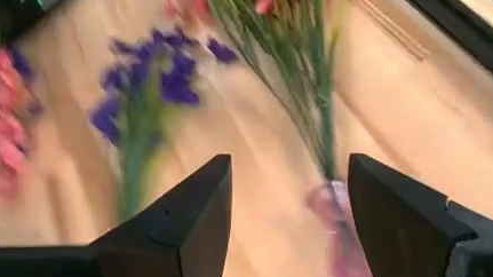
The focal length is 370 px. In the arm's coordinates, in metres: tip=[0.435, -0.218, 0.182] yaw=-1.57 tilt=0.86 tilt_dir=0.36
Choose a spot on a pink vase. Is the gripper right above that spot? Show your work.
Pink vase: at (336, 243)
Going straight down, the gripper lands at: (373, 230)
Offset right in the image ≈ -0.028 m
Offset up in the image ≈ -0.008 m
Image right, in the arm's axes = (cos(yaw), sin(yaw)) = (cos(-1.57), sin(-1.57)) = (0.001, -1.000)
Image up, in the arm's axes = (-sin(yaw), cos(yaw)) = (1.000, 0.001)
Move = offset right × image right + offset up × image up = -0.028 × (0.001, -1.000) + (-0.008) × (1.000, 0.001) = (-0.008, 0.028) m
Target = tip + move = (0.435, -0.218) + (-0.008, 0.028) = (0.427, -0.190) m
Distance to move = √((-0.008)² + 0.028²) = 0.029 m
Lined up (within 0.02 m)? 0.029 ≥ 0.02, so no
